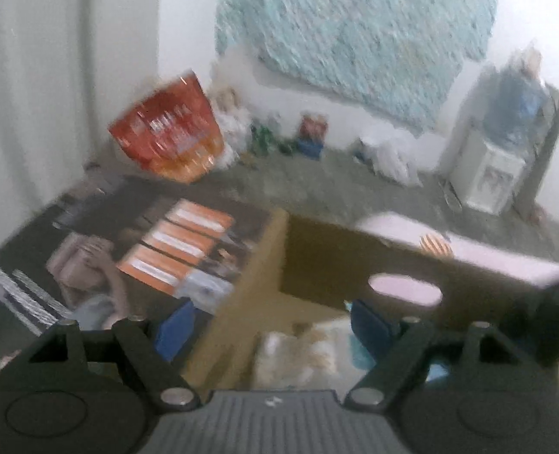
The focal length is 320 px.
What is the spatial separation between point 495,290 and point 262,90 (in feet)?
5.129

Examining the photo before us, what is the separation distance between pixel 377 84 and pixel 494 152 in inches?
26.36

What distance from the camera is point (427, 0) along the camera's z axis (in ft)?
3.625

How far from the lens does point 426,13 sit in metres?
1.148

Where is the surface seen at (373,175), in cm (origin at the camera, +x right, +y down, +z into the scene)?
(47.2, -25.9, 155.9)

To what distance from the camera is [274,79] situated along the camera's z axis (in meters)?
1.539

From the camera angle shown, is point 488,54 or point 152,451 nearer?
point 152,451

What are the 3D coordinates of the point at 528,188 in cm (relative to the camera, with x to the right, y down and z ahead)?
(137.8, -21.7, 138.4)

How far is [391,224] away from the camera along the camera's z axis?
503mm

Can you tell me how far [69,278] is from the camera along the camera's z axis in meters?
0.385

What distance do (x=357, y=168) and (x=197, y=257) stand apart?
1.303 m

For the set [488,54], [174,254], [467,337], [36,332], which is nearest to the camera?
[467,337]

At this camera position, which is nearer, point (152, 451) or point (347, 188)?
point (152, 451)

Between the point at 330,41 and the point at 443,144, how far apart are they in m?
0.804

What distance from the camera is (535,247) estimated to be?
131.6 cm

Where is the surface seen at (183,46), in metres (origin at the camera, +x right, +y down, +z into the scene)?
(-0.395, -0.754, 1.149)

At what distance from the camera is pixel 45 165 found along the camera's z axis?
2.996 feet

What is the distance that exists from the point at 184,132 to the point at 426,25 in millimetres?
1219

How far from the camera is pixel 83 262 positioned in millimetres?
413

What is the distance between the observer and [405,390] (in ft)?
0.213

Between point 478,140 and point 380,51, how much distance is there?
0.651 m

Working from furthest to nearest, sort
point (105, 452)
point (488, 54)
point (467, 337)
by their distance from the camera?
point (488, 54)
point (467, 337)
point (105, 452)

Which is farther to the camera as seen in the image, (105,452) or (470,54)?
(470,54)
